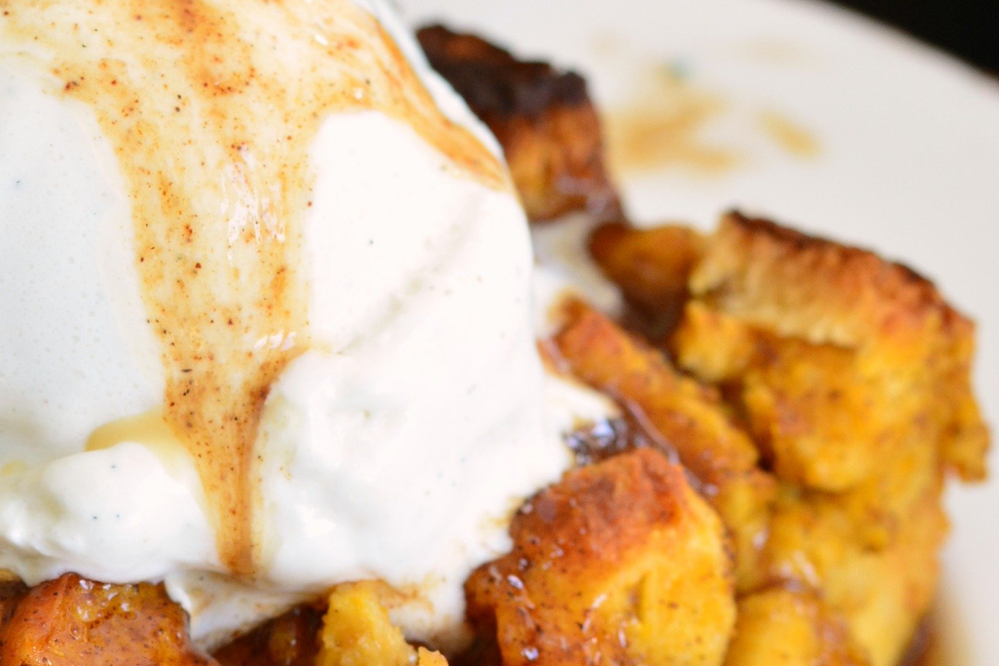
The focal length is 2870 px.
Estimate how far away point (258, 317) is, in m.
0.186
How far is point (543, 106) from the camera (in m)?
0.226
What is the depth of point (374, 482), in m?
0.187
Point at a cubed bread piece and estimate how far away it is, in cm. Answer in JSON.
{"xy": [604, 630], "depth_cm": 19.4}
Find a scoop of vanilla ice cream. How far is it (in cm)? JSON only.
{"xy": [132, 255], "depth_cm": 18.4}
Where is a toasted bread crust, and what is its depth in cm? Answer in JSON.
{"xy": [531, 123], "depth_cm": 22.5}
